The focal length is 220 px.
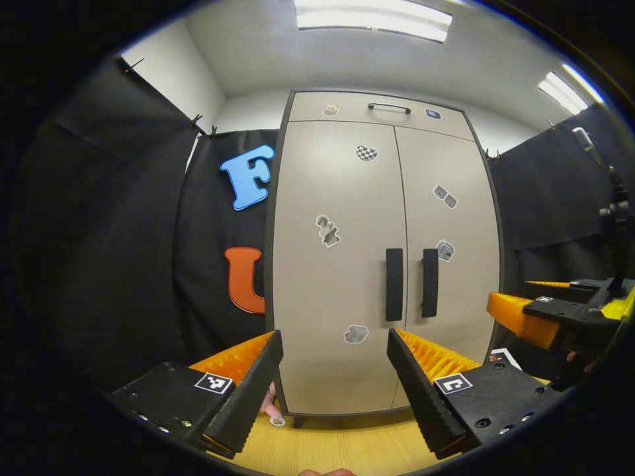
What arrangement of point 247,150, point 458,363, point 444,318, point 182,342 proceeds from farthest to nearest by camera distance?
1. point 247,150
2. point 182,342
3. point 444,318
4. point 458,363

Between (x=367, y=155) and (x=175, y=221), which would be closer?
(x=367, y=155)

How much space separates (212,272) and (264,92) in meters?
1.56

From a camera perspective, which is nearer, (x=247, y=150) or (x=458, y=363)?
(x=458, y=363)

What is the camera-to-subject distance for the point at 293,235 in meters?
0.37

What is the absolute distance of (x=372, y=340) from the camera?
342 millimetres

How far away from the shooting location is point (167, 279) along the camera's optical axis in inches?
26.46

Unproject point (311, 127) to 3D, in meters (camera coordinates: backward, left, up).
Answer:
(-0.405, 0.021, 0.272)

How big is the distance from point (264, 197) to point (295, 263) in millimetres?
575

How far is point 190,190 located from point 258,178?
32.9cm

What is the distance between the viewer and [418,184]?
36.7 centimetres

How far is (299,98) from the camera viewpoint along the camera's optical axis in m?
0.42

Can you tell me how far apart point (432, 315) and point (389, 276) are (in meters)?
0.11

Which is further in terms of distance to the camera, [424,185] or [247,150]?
[247,150]

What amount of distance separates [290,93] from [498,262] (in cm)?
68.1

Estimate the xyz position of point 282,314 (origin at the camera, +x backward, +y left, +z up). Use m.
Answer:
(-0.357, 0.067, -0.155)

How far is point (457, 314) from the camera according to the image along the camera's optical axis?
329mm

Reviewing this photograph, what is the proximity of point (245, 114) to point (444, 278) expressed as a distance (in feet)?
5.33

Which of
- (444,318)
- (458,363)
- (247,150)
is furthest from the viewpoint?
(247,150)

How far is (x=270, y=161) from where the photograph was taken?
2.879ft

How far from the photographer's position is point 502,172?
0.89 meters

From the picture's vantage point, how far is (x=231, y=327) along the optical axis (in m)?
0.77

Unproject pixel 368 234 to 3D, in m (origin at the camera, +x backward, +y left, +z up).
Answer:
(-0.367, -0.090, 0.007)
